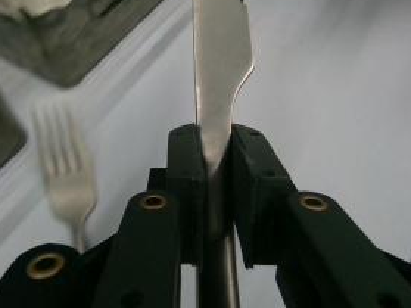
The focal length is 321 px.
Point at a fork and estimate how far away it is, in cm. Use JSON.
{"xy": [65, 171], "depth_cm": 17.2}
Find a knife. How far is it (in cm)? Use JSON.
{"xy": [222, 65], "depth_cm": 9.8}
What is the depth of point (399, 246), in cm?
15.6
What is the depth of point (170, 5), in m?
0.25
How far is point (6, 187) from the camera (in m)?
0.17
